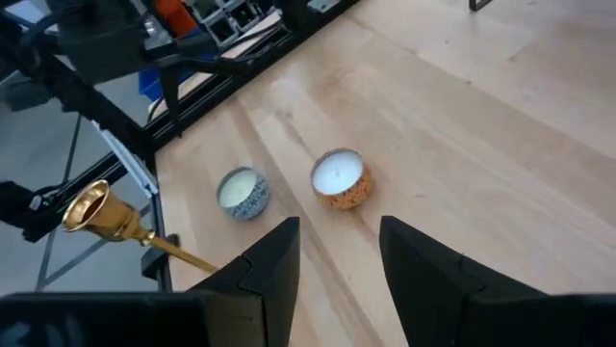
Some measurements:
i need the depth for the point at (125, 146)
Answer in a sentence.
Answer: Relative to the camera, the point at (125, 146) sits at a depth of 49.7 cm.
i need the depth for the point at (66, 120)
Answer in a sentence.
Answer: Relative to the camera, the point at (66, 120) sits at a depth of 351.9 cm.
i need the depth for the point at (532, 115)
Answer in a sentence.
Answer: Relative to the camera, the point at (532, 115) sits at a depth of 29.5 cm.
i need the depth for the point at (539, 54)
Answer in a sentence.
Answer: Relative to the camera, the point at (539, 54) sits at a depth of 32.9 cm.
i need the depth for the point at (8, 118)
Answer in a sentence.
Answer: Relative to the camera, the point at (8, 118) sits at a depth of 414.7 cm.
